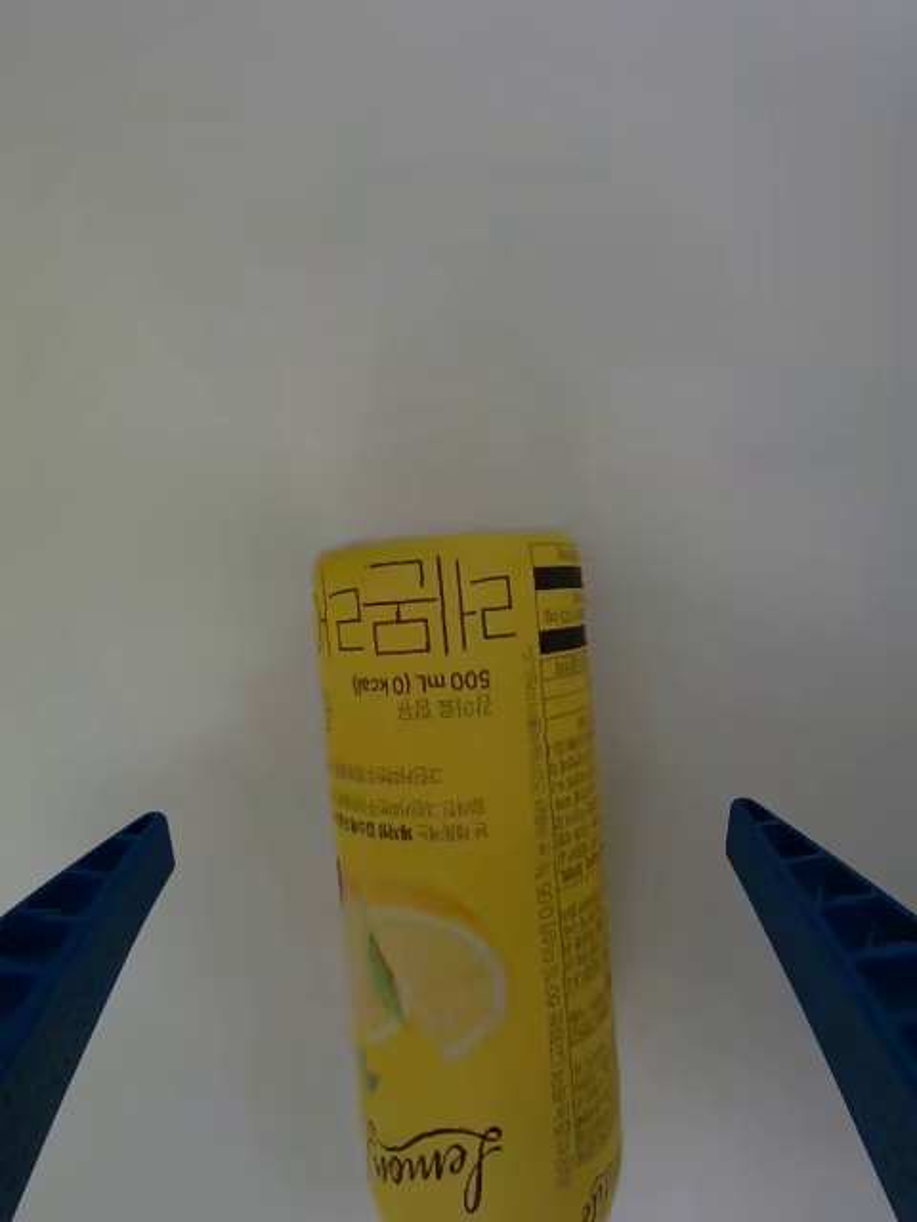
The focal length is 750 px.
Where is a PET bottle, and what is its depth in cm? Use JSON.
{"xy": [476, 879], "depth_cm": 15.0}
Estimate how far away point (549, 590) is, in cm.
15.5
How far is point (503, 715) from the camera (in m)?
0.149
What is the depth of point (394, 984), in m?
0.156
